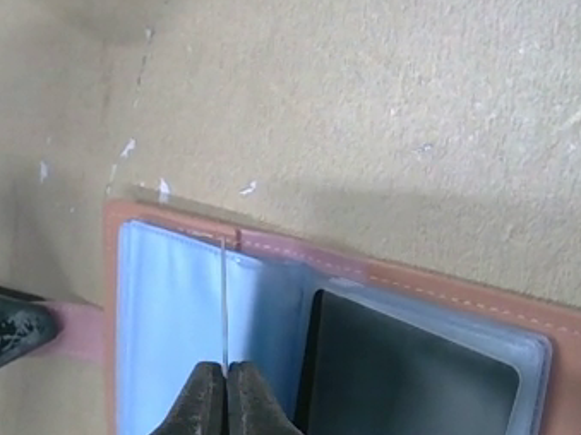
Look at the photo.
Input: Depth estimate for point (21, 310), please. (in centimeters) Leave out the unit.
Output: 25.3
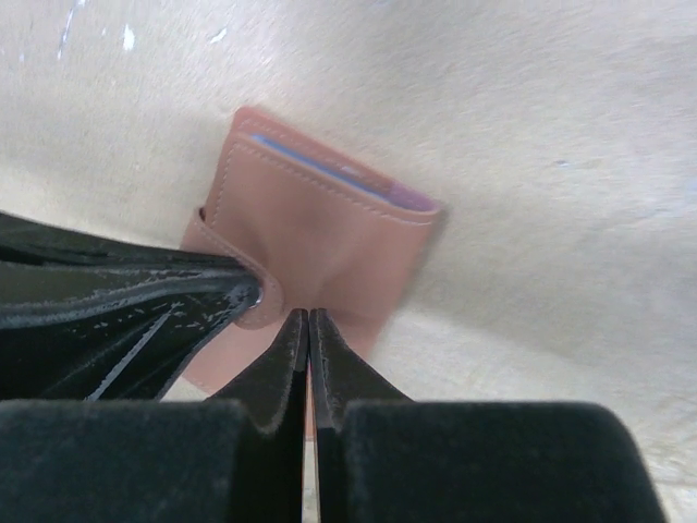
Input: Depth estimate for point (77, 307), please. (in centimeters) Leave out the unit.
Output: 9.5
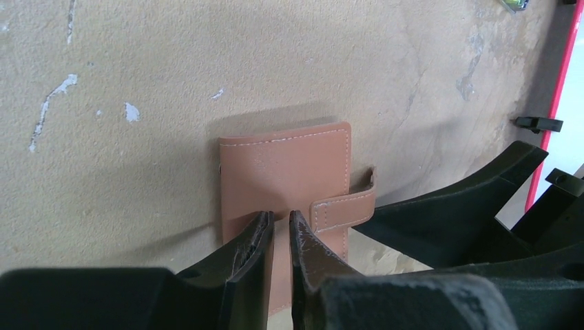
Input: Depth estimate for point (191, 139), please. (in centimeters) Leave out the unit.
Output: 13.3
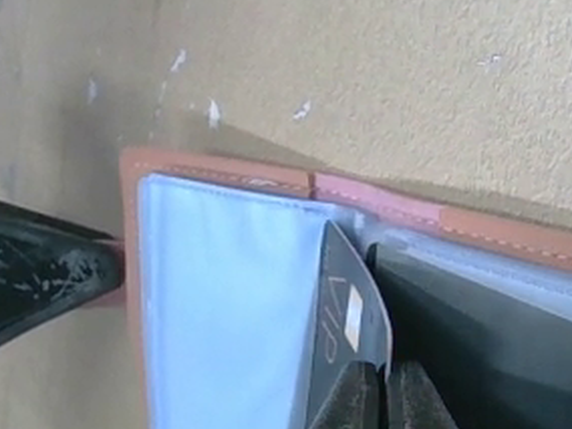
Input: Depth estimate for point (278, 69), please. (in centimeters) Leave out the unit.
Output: 20.2
